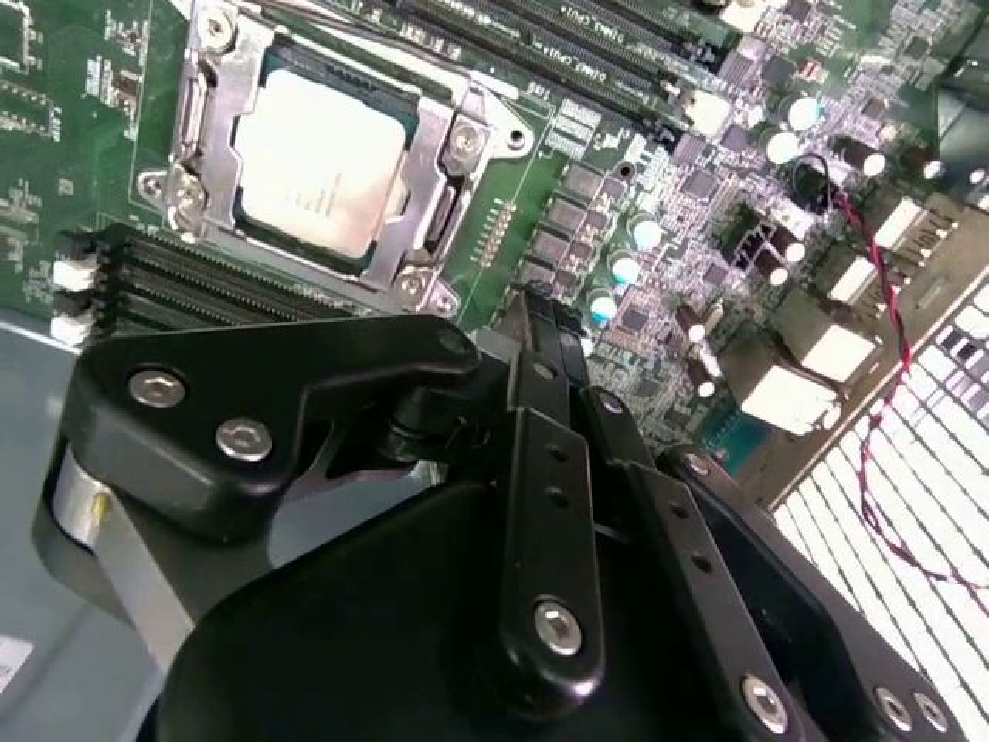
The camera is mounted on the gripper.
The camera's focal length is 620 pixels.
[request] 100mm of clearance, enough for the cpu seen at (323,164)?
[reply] yes
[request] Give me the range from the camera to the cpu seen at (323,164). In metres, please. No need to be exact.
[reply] approximately 0.17m
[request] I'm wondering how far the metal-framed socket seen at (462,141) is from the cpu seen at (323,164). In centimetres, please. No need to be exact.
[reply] approximately 4cm
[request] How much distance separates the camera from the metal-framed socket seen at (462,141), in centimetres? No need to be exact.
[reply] approximately 17cm
